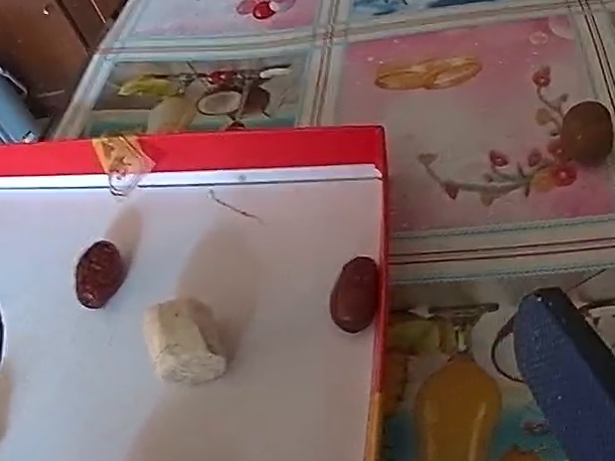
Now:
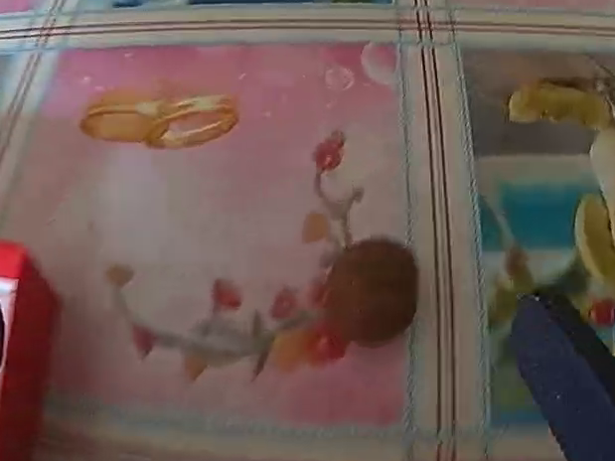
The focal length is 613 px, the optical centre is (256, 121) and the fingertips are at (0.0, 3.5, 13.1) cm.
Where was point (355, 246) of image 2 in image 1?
[574, 107]
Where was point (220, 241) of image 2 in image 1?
[486, 132]
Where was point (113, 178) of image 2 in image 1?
[408, 109]
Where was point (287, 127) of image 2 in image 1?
[512, 68]
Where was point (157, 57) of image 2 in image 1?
[416, 40]
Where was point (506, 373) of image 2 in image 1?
out of view
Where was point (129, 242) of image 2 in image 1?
[428, 140]
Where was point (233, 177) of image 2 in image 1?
[486, 98]
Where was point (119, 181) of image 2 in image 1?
[412, 110]
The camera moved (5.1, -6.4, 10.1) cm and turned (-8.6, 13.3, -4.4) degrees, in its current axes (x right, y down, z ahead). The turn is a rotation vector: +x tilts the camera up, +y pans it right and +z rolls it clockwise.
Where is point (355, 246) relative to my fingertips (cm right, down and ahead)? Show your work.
Same point in image 1: (574, 107)
Lens distortion: noticeable, but triangulation still works here
Without the rotation = (574, 107) rotated by (8.6, -13.3, 4.4) degrees = (416, 36)
Shift in y = 36 − 246 = -210 px
Pixels from centre = 36 − 121 = -85 px
Depth = (focal length × move down − pixels from centre × move ahead) / shift = (613 × (-6.4) − (-85) × 10.1) / (-210) = (-3923.2 − (-858.5)) / (-210) = -3064.7 / (-210) = 14.6 cm
Right of the camera = (x − centre x) × depth / focal length = (355 − 256) × 14.6 / 613 = 2.4 cm
Down from the camera = (y − centre y) × depth / focal length = (246 − 121) × 14.6 / 613 = 3.0 cm
From the fingertips = (right, down, depth) − fingertips = (2.4, 3.0, 14.6) − (0.0, 3.5, 13.1) = (2.4, -0.5, 1.5) cm
Between the fingers? no
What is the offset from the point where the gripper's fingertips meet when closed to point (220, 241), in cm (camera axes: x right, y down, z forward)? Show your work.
Same point in image 1: (486, 132)
Lens distortion: small
Without the rotation = (486, 132) rotated by (8.6, -13.3, 4.4) degrees = (337, 53)
Shift in y = 53 − 241 = -188 px
Pixels from centre = 53 − 121 = -68 px
Depth = (focal length × move down − pixels from centre × move ahead) / shift = (613 × (-6.4) − (-68) × 10.1) / (-188) = (-3923.2 − (-686.8)) / (-188) = -3236.4 / (-188) = 17.2 cm
Right of the camera = (x − centre x) × depth / focal length = (220 − 256) × 17.2 / 613 = -1.0 cm
Down from the camera = (y − centre y) × depth / focal length = (241 − 121) × 17.2 / 613 = 3.4 cm
From the fingertips = (right, down, depth) − fingertips = (-1.0, 3.4, 17.2) − (0.0, 3.5, 13.1) = (-1.0, -0.1, 4.1) cm
Between the fingers? no
